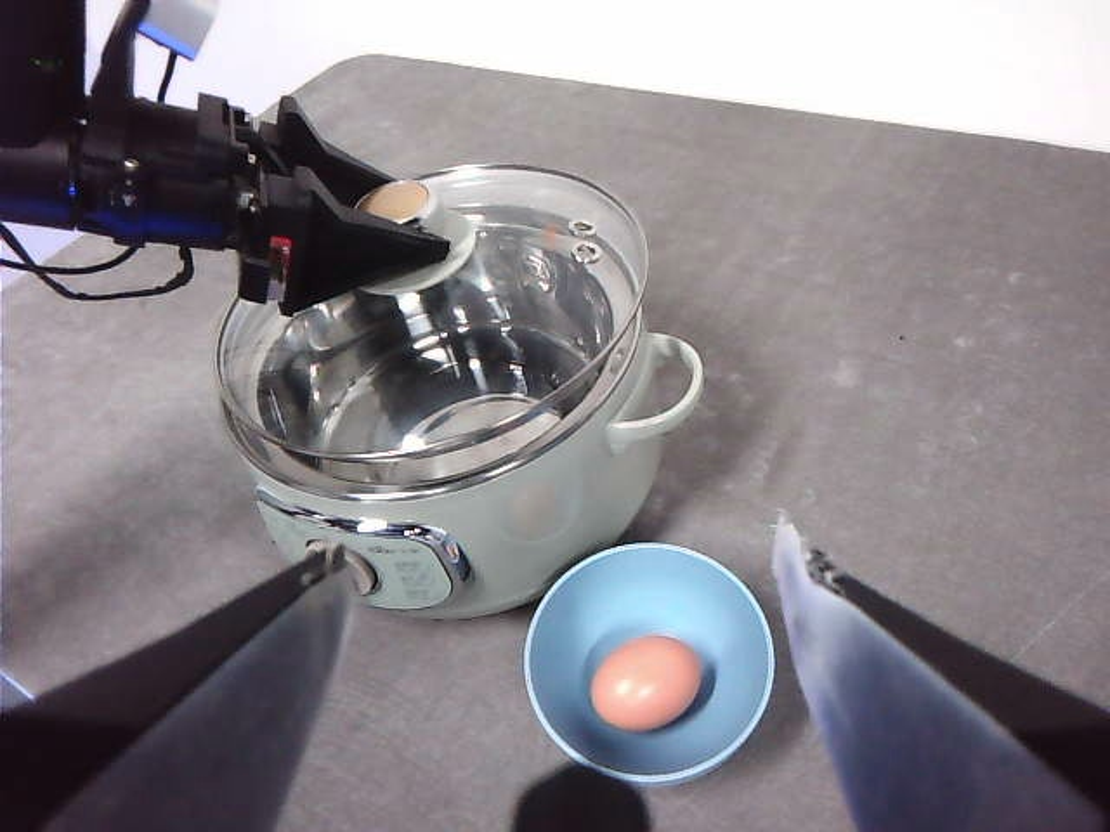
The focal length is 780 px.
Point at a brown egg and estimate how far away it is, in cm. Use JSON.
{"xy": [646, 682], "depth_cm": 38.4}
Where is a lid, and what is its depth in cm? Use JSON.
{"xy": [443, 312], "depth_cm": 51.8}
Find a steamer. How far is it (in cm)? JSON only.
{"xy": [522, 503], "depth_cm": 37.9}
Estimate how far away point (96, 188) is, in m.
0.324
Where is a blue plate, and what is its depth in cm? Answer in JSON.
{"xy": [573, 633], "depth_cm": 41.8}
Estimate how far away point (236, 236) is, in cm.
35.5
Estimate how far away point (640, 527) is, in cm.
49.2
